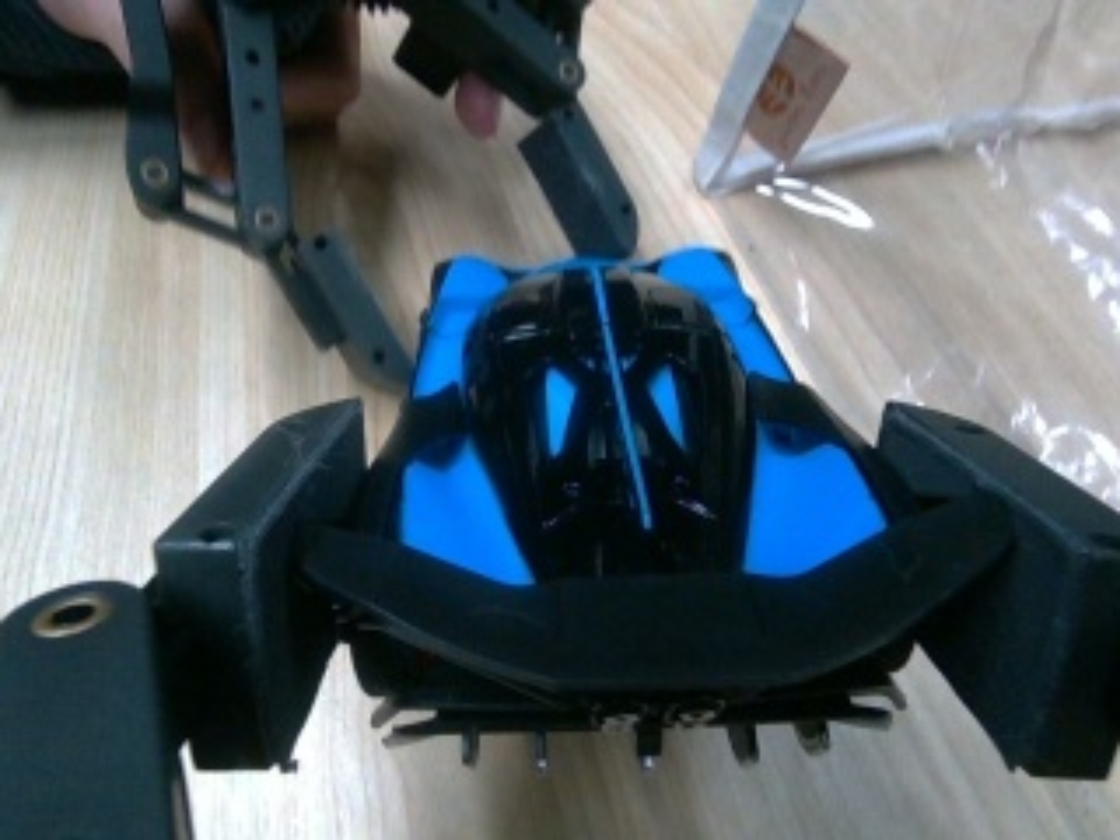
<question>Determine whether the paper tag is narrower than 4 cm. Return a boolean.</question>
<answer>True</answer>
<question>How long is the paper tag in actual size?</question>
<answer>2.8 cm.</answer>
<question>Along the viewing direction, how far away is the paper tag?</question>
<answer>I'd say 18.4 cm.</answer>
